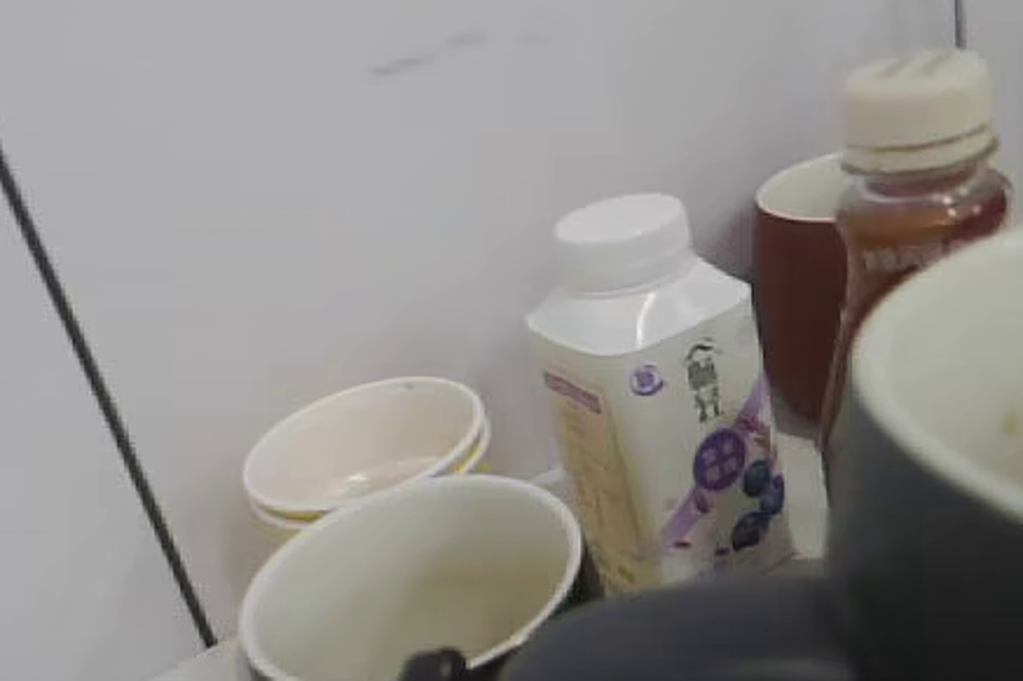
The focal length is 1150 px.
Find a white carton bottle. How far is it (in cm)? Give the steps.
Pixel: (649, 415)
Edges: (554, 423), (760, 362)
Span in pixels = sqrt((760 - 554)^2 + (423 - 362)^2) = 215 px
True span: about 6.6 cm
Depth = focal length * true span / span in pixels = 1150 * 6.6 / 215 = 35.3 cm
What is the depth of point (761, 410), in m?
0.35
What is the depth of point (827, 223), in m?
0.40
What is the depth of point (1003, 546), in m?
0.07
